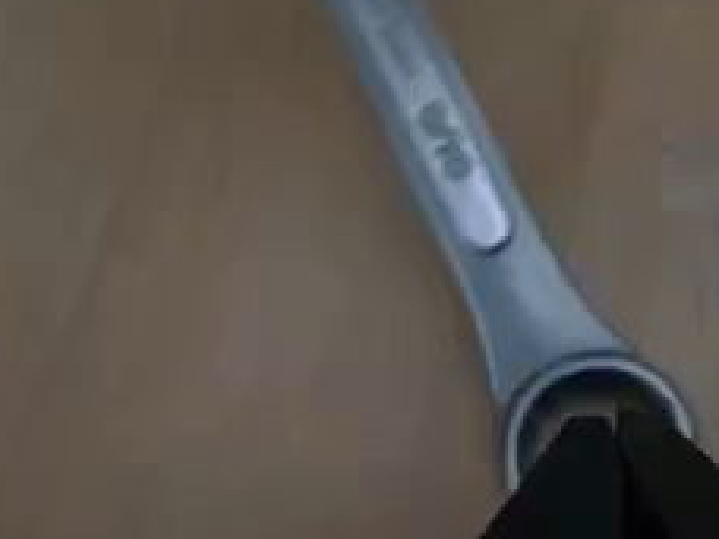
Operator: Answer this for the image: pixel (512, 524) closer to the camera than pixel (253, 370)? Answer in JSON.
Robot: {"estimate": true}
Operator: Depth of pixel (518, 345) from the viewer? Report lengths in centimeters. Answer in JSON.
Robot: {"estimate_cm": 12.3}
Operator: How far away from the viewer does the silver wrench located at (417, 83) sit? Report lengths in centimeters. Answer in JSON.
Robot: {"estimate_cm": 13.8}
Operator: Could you tell me how far apart the silver wrench located at (417, 83) and pixel (619, 354) really are? Report lengths in centimeters. Answer in JSON.
Robot: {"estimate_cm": 4.6}
Operator: please estimate depth for pixel (619, 354)
Report lengths in centimeters. Answer in JSON.
Robot: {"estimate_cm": 11.9}
Operator: Checking: how far is pixel (383, 231) from my camera right now? Report lengths in centimeters. Answer in JSON.
Robot: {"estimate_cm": 13.4}
Operator: How far into the scene is pixel (111, 149), counting from the camera? Report lengths in centimeters. Answer in JSON.
Robot: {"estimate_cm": 14.8}
